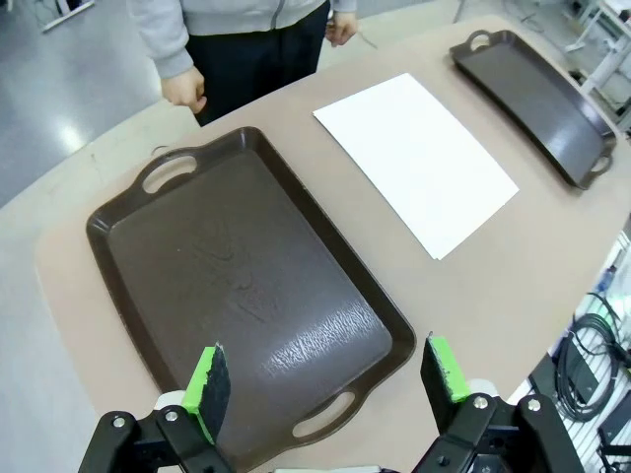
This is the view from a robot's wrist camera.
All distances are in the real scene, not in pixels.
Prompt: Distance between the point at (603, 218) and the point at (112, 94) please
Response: approx. 2200 millimetres

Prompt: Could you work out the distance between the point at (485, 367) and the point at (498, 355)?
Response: approx. 27 millimetres

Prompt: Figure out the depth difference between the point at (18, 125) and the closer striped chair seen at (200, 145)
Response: not in view

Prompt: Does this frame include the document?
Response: yes

